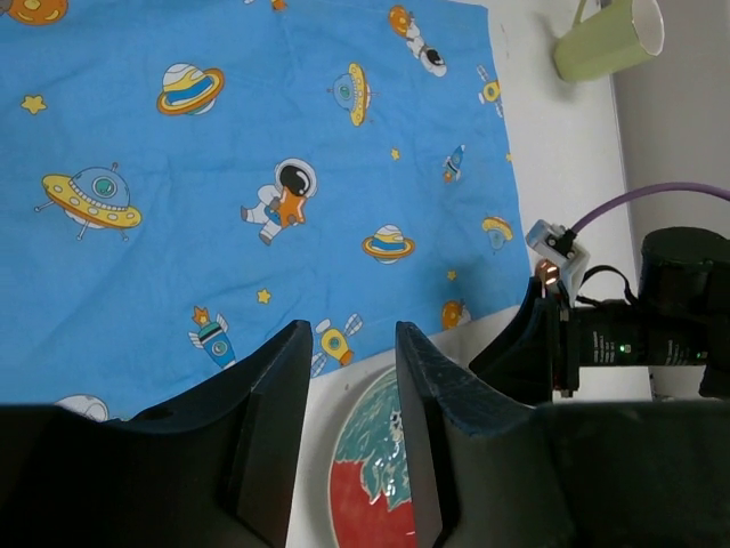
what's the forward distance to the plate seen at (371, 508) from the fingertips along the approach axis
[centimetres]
0.9 cm
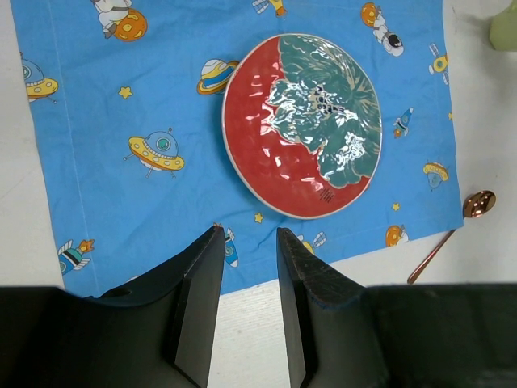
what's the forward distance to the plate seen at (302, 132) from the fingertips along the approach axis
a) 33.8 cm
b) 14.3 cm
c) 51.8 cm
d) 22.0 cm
d) 22.0 cm
